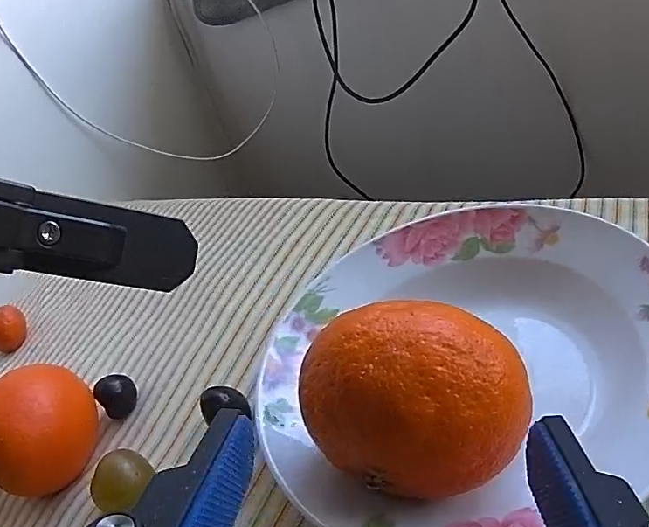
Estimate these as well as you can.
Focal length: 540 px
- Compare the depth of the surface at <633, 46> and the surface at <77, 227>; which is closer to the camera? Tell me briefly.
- The surface at <77, 227> is the nearer one.
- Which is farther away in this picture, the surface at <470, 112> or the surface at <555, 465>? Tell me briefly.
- The more distant is the surface at <470, 112>.
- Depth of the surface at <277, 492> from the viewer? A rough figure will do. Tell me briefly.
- The surface at <277, 492> sits about 8 in away.
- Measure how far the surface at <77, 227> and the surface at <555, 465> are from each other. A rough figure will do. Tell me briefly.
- Just about 4 in.
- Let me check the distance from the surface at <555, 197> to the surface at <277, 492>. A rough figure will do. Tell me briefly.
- Roughly 16 in in a straight line.
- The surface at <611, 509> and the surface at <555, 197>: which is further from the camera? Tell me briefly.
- The surface at <555, 197> is farther.
